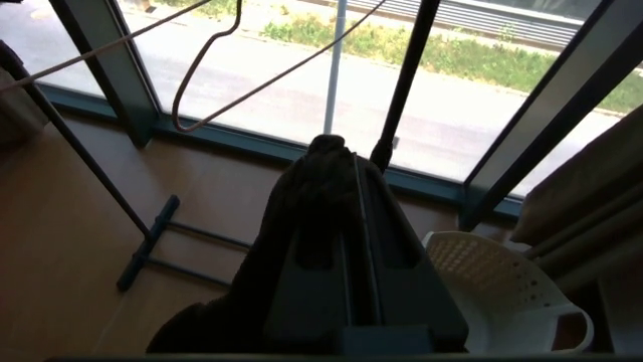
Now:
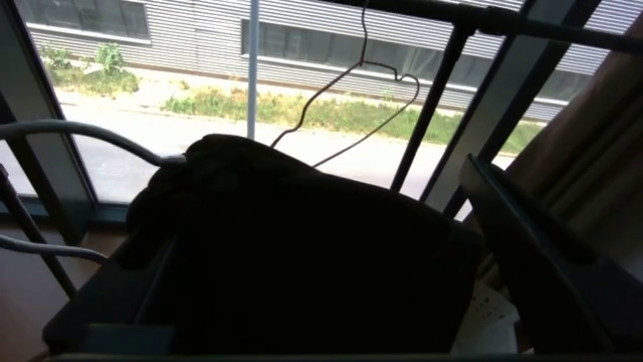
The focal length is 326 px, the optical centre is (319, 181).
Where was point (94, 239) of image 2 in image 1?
[159, 146]
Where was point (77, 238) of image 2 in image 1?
[141, 143]
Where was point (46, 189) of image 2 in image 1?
[111, 92]
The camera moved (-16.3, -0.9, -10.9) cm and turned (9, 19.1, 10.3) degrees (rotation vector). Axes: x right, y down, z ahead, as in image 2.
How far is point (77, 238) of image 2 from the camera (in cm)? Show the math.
Match in image 1: (141, 143)
Lens distortion: small
Corrected for the turn = (141, 143) rotated by (-9, -19.1, -10.3) degrees = (-40, 245)
Parallax in x = -40 - 77 = -117 px
Pixels from centre = -40 - 319 = -359 px
Depth = (focal length · move right - pixels from centre · move ahead) / parallax = (326 · (-16.3) - (-359) · (-10.9)) / (-117) = (-5313.8 - 3913.1) / (-117) = -9226.9 / (-117) = 78.9 cm
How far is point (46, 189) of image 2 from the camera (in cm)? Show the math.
Match in image 1: (111, 92)
Lens distortion: small
Corrected for the turn = (111, 92) rotated by (-9, -19.1, -10.3) degrees = (-97, 186)
Parallax in x = -97 - 46 = -143 px
Pixels from centre = -97 - 319 = -416 px
Depth = (focal length · move right - pixels from centre · move ahead) / parallax = (326 · (-16.3) - (-416) · (-10.9)) / (-143) = (-5313.8 - 4534.4) / (-143) = -9848.2 / (-143) = 68.9 cm
